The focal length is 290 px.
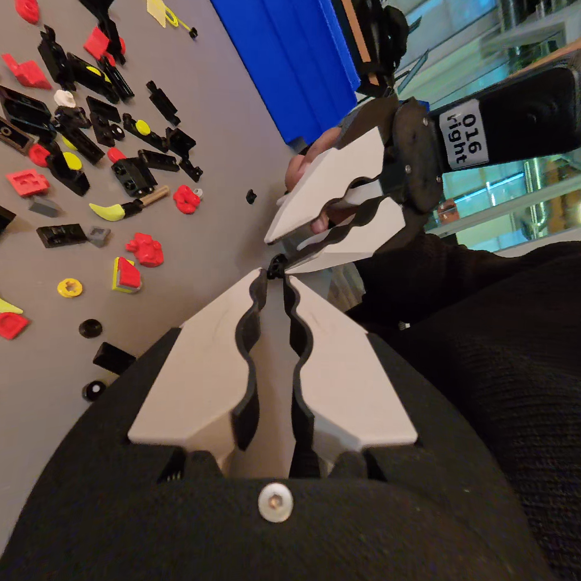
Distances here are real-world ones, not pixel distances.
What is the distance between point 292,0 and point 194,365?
398 millimetres

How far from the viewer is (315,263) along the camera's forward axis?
0.161 metres

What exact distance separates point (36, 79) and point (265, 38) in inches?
11.66

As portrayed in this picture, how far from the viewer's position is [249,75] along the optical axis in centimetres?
37.1

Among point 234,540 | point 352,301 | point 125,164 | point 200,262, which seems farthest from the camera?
point 352,301

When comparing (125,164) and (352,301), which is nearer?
(125,164)

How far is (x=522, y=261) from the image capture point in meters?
0.348

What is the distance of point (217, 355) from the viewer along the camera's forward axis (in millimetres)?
84

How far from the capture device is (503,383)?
0.207 meters

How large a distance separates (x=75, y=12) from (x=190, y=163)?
92 mm

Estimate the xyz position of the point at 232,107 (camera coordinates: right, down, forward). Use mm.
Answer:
(-60, -183, 303)

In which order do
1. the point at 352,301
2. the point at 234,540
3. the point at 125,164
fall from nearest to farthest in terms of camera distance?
the point at 234,540 < the point at 125,164 < the point at 352,301

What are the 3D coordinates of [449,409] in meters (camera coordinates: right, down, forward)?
(0.038, 0.029, 0.071)

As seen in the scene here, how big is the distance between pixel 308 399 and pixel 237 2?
0.428 metres

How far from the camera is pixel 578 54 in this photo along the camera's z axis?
0.148m

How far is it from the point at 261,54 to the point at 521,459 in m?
0.447

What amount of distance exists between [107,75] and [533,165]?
5688 mm

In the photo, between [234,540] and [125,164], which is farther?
[125,164]

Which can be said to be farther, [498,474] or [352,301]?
[352,301]

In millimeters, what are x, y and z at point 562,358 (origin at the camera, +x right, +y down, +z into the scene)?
(190, 49, 210)

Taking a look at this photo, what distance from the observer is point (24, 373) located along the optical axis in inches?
3.79

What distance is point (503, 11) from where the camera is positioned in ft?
14.148

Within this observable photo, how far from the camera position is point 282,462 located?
19.8cm
